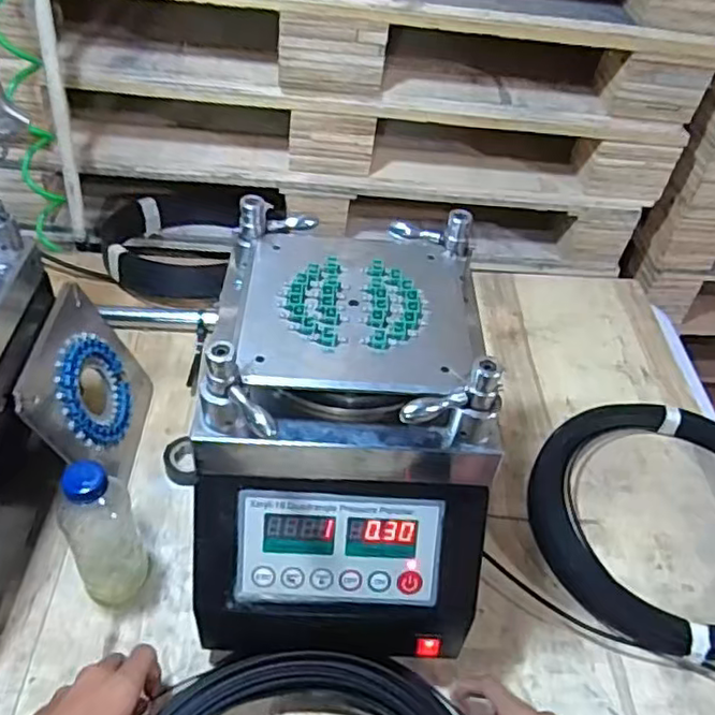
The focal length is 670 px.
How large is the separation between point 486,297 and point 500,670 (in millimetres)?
509

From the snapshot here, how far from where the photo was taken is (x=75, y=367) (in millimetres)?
647

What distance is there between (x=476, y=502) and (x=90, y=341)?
420 mm

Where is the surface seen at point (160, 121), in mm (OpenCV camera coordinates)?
(-314, -376, 1073)

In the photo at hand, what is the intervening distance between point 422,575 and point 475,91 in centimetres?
71.7

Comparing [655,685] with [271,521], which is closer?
[271,521]

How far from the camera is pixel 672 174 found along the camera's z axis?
3.449 ft

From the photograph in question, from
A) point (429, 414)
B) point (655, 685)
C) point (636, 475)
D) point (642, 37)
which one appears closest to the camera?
point (429, 414)

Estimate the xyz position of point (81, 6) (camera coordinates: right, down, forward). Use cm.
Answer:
(-40.7, -51.7, 99.1)

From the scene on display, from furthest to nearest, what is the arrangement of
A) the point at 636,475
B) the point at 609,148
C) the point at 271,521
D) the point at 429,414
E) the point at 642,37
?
1. the point at 609,148
2. the point at 642,37
3. the point at 636,475
4. the point at 271,521
5. the point at 429,414

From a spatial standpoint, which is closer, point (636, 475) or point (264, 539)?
point (264, 539)

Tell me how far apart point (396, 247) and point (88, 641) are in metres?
0.437

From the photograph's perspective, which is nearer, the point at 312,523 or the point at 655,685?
the point at 312,523

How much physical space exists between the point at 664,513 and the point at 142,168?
826 millimetres

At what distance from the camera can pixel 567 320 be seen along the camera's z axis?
939 millimetres

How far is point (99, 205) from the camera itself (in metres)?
1.123

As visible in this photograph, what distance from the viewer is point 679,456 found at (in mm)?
780

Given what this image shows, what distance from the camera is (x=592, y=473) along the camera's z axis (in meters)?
0.754

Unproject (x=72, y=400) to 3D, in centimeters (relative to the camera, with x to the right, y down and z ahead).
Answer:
(-26.9, 4.1, 63.4)

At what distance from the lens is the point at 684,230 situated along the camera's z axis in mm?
1068

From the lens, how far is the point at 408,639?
55.3 cm

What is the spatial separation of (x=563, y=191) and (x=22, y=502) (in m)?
0.840

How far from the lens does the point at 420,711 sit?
0.544 meters
